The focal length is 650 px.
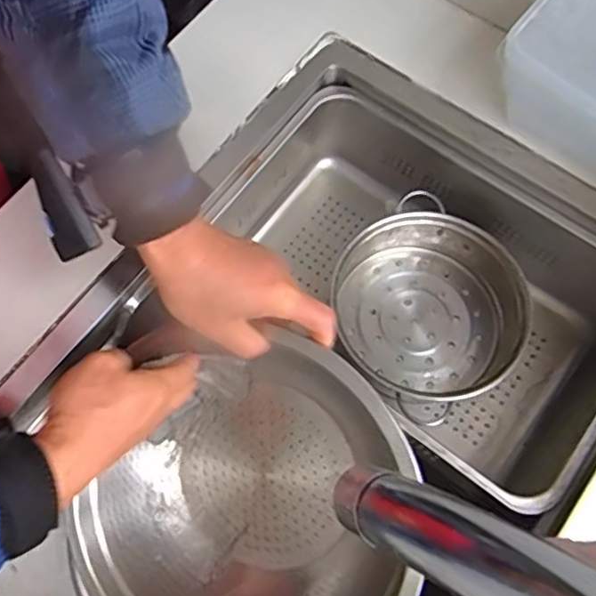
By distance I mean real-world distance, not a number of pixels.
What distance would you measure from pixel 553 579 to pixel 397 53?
616 millimetres

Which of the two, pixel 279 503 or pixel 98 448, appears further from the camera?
pixel 279 503

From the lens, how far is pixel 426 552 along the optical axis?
175mm

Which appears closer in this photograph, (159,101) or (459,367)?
(159,101)

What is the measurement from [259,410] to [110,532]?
16.4 centimetres

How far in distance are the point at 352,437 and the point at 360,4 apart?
43.5 centimetres

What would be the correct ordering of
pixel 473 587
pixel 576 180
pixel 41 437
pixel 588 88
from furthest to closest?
1. pixel 576 180
2. pixel 588 88
3. pixel 41 437
4. pixel 473 587

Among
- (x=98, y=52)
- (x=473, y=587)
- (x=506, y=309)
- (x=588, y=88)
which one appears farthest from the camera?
(x=506, y=309)

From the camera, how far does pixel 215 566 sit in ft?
1.855

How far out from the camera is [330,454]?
556 millimetres

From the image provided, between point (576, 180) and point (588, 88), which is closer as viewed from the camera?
point (588, 88)

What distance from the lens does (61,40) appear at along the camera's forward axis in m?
0.328

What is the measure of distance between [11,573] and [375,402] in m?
0.423

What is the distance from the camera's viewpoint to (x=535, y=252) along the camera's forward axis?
610 mm

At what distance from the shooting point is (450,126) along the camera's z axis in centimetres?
57.3

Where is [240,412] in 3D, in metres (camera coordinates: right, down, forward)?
(-0.052, 0.102, 0.576)

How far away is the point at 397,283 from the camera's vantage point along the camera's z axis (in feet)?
2.107

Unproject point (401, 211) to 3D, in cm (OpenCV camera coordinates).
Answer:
(9.5, -8.1, 61.5)

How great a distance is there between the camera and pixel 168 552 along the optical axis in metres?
0.568

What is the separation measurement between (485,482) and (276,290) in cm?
21.4

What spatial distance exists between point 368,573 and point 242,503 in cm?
12.2

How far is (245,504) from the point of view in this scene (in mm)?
576

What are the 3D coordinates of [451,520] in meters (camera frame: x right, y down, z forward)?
(0.039, 0.058, 0.174)
